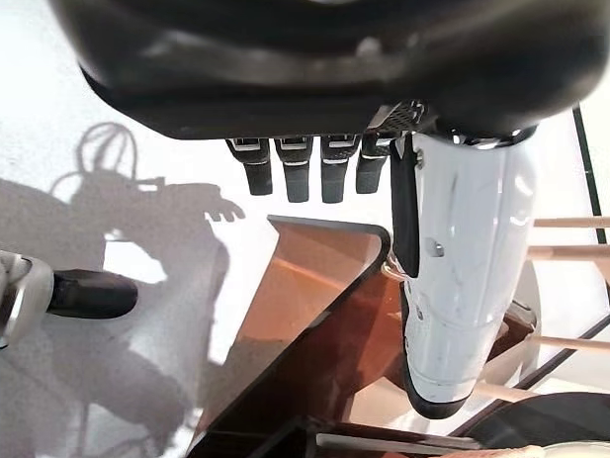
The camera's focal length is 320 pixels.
In terms of distance to the camera, which is greater: the surface at (305, 432) or the surface at (55, 147)?
=> the surface at (55, 147)
Would the surface at (48, 395) be more than 200 mm from the camera in this shot? Answer yes or no.
=> yes
How far from the camera would you say the surface at (81, 360) is?
=> 411 mm
Report the point-to-point distance between the surface at (81, 360) and the surface at (55, 147).
=> 268 mm
Checking: how far is the surface at (305, 432) from the surface at (580, 353)?
=> 1146 mm
How far is the surface at (585, 366) to the surface at (48, 395)?
=> 1276 mm
